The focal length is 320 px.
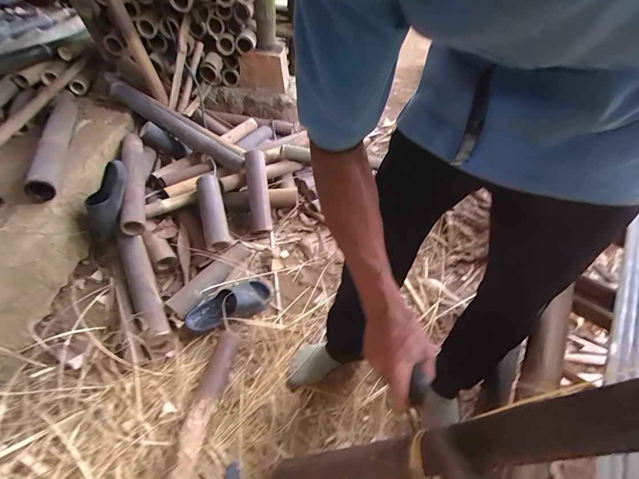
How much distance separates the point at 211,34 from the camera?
4.810ft

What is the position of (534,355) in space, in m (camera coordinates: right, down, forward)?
(0.399, 0.216, 0.600)

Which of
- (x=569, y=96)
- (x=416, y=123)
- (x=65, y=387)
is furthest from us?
(x=65, y=387)

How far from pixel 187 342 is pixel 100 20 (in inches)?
55.79

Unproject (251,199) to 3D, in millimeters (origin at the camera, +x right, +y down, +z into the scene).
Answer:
(-273, -161, 1292)

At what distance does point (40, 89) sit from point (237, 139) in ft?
2.460

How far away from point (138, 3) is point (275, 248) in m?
1.214

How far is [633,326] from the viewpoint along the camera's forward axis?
530 millimetres

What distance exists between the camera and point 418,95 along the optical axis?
0.522 m

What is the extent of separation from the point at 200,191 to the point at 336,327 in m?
0.725

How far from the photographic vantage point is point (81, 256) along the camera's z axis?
3.282 feet

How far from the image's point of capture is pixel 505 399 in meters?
0.735

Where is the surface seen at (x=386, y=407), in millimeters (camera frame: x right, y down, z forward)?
(178, 444, 854)

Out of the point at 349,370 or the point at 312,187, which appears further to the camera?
the point at 312,187

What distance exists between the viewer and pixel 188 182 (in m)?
1.259

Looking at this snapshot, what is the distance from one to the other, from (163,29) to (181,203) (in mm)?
827

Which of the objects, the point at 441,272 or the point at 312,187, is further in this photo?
the point at 312,187

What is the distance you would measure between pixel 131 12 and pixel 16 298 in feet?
4.136

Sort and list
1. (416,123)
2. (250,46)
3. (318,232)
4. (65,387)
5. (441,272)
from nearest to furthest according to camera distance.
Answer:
1. (416,123)
2. (65,387)
3. (441,272)
4. (318,232)
5. (250,46)

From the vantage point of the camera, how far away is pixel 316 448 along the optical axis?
0.777 meters

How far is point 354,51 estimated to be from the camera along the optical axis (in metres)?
0.284

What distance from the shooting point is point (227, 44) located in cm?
155.3

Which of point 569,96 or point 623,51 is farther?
point 569,96
